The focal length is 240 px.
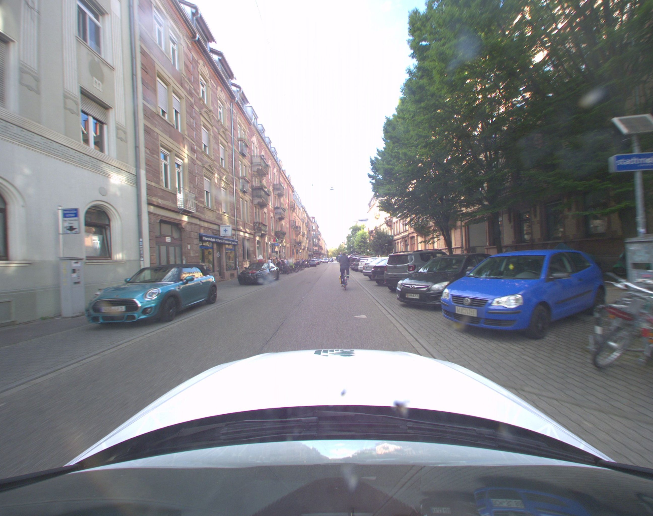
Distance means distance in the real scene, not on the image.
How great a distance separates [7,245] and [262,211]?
2297cm

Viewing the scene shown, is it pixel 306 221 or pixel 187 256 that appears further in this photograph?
pixel 306 221

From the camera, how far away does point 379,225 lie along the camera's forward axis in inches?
2436

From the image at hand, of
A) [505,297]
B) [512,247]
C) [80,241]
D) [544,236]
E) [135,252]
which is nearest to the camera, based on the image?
[505,297]

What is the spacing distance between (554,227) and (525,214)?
2.17m

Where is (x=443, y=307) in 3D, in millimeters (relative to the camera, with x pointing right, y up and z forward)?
(2289, -1033, 4999)

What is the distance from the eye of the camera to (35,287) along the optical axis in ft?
22.0

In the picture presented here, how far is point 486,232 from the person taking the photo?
18.6 metres

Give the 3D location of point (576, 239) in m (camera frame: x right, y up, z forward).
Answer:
(11.53, 0.81, 11.48)

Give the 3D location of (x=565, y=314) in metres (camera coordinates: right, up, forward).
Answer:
(4.42, -1.07, 4.60)

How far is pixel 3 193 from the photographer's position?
6.36 metres

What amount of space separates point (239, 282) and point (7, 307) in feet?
36.5

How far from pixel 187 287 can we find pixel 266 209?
80.6ft

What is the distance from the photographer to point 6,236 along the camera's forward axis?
663cm

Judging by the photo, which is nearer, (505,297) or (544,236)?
(505,297)

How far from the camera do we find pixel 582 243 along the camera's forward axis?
11378 mm

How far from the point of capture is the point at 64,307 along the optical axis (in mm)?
7350

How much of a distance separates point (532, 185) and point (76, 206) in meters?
15.5

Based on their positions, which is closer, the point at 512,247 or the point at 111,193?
the point at 111,193

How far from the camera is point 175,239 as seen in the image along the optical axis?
1299cm

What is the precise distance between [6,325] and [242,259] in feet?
51.0

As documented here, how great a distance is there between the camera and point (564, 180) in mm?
7576

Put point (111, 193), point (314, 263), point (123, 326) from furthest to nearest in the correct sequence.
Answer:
1. point (314, 263)
2. point (111, 193)
3. point (123, 326)
